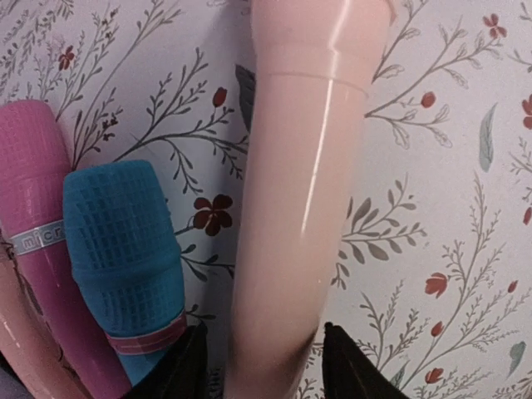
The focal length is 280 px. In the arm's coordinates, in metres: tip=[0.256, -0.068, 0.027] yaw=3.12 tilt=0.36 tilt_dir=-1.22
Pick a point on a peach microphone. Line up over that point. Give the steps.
Peach microphone: pixel (320, 47)
Where the gripper would land: (264, 339)
Offset right in the picture ≈ 0.017 m
Offset up in the picture ≈ 0.094 m
Picture right, in the arm's axes = (cos(yaw), sin(yaw)) = (cos(3.12), sin(3.12)) = (-1.000, 0.022)
Picture up, in the arm's axes = (-sin(yaw), cos(yaw)) = (-0.022, -1.000)
Move = offset right * picture right + offset up * picture up = 0.017 * (-1.000, 0.022) + 0.094 * (-0.022, -1.000) = (-0.019, -0.094) m
New position = tip + move = (0.256, -0.068) + (-0.019, -0.094) = (0.237, -0.162) m
Distance to move = sqrt((-0.019)^2 + (-0.094)^2) = 0.096 m
Lined up to begin with (within 0.02 m)? 0.096 >= 0.02, so no
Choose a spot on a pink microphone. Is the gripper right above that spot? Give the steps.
Pink microphone: pixel (34, 158)
Where the gripper would land: (264, 339)
Offset right in the picture ≈ -0.100 m
Offset up in the picture ≈ 0.067 m
Picture right, in the arm's axes = (cos(yaw), sin(yaw)) = (cos(3.12), sin(3.12)) = (-1.000, 0.022)
Picture up, in the arm's axes = (-sin(yaw), cos(yaw)) = (-0.022, -1.000)
Move = offset right * picture right + offset up * picture up = -0.100 * (-1.000, 0.022) + 0.067 * (-0.022, -1.000) = (0.099, -0.069) m
New position = tip + move = (0.256, -0.068) + (0.099, -0.069) = (0.355, -0.137) m
Distance to move = sqrt(0.099^2 + (-0.069)^2) = 0.121 m
Lined up (within 0.02 m)? 0.121 >= 0.02, so no
